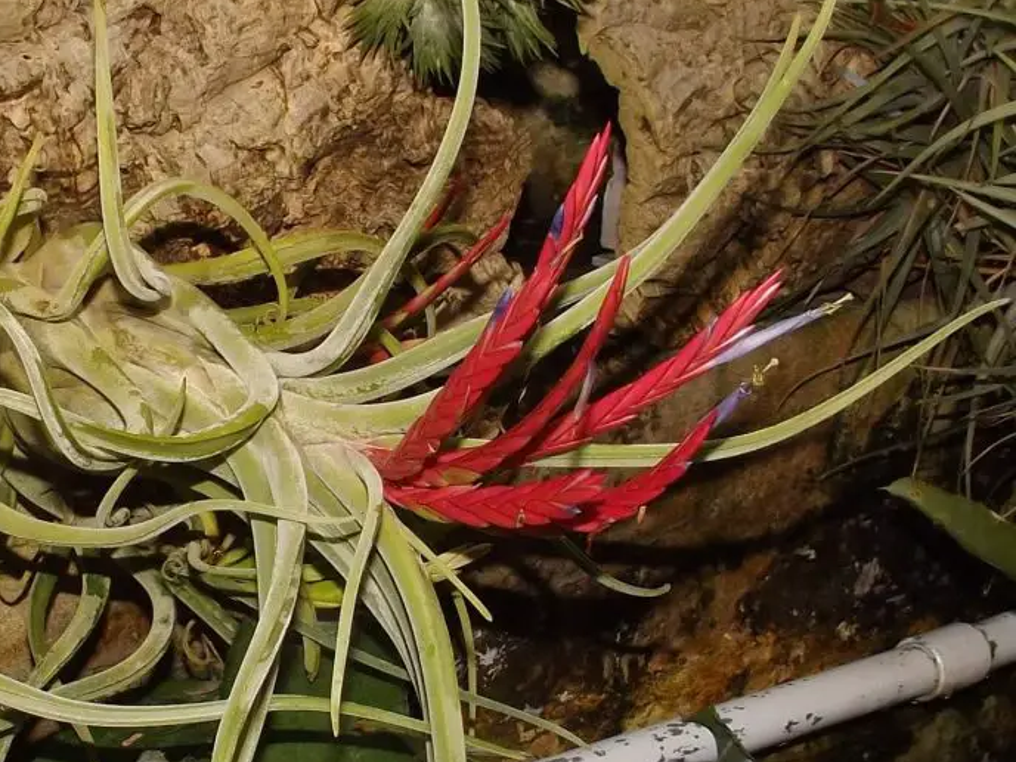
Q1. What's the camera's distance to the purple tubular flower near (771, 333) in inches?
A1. 26.5 inches

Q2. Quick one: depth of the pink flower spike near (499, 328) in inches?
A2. 25.7 inches

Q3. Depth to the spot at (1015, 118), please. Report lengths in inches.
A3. 39.1 inches

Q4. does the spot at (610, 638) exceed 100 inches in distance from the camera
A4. No

